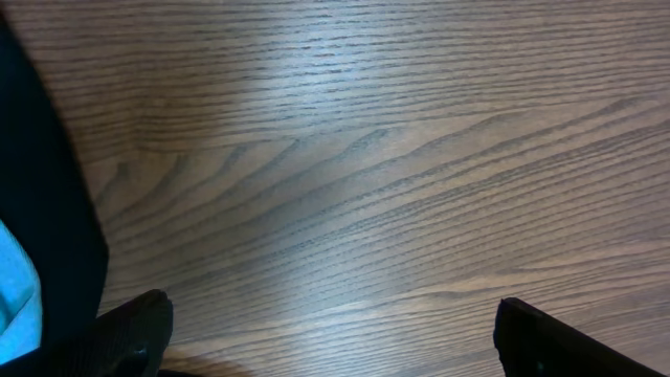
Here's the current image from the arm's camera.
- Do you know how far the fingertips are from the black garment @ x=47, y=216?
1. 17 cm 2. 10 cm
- 1
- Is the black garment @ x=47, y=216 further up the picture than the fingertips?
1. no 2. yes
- 2
